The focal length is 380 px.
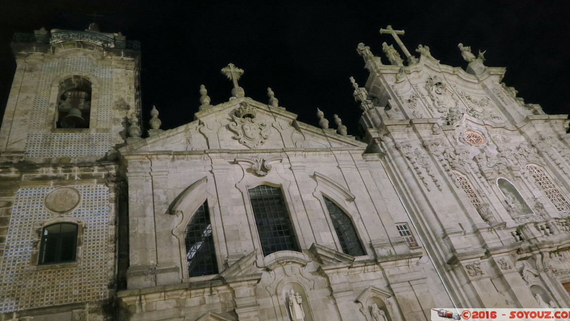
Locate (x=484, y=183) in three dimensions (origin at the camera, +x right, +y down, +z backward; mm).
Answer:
(9025, 1028, -17133)

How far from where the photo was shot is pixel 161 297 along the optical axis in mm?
10297

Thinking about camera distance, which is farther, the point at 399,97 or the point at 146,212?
the point at 399,97

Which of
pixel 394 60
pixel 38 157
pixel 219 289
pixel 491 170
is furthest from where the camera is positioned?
pixel 394 60

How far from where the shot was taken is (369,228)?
14.1 meters

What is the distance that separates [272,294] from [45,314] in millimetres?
6091

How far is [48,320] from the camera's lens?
9997 mm

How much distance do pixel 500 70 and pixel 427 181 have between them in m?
12.2

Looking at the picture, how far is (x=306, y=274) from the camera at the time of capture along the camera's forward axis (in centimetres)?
1218

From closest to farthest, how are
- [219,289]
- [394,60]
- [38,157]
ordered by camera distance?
[219,289] → [38,157] → [394,60]

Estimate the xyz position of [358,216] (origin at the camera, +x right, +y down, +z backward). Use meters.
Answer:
(2.79, 2.11, -14.41)

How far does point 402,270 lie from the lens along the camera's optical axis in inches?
511

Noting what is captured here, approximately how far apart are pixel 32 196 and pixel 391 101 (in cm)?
1602

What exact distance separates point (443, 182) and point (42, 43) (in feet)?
60.1

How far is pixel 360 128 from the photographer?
64.8 ft

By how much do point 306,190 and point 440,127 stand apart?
26.6 ft

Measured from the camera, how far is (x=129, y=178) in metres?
12.8

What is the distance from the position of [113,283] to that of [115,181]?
3.75 meters

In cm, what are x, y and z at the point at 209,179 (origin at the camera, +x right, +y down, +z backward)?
(-273, 68, -1383)

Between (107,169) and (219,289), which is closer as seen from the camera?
(219,289)

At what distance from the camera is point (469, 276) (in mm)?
13008

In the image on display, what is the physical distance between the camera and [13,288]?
34.0 feet

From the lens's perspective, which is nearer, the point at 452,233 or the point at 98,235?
the point at 98,235
